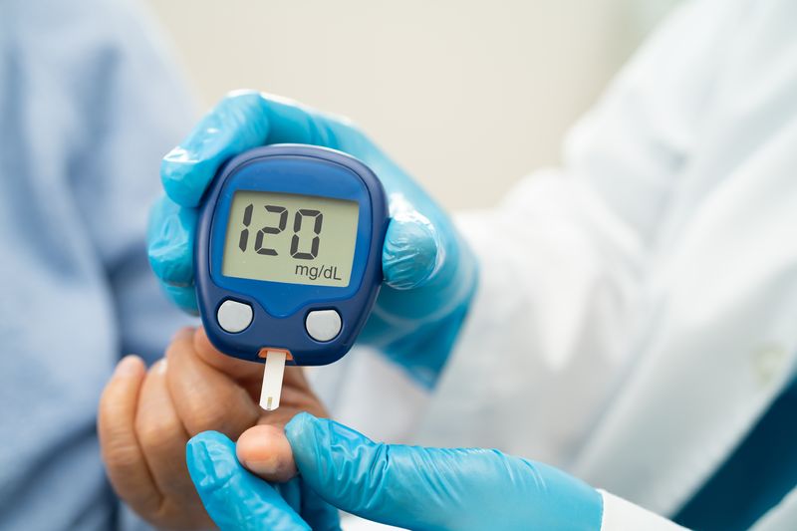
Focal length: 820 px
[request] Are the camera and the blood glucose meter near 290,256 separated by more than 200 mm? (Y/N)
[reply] Y
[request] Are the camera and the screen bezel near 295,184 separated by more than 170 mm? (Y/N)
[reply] Y
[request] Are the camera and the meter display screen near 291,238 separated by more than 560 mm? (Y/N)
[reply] N
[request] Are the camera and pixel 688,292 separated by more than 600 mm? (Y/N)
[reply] N
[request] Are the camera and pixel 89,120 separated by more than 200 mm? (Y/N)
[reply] Y
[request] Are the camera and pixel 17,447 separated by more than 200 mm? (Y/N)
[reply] Y
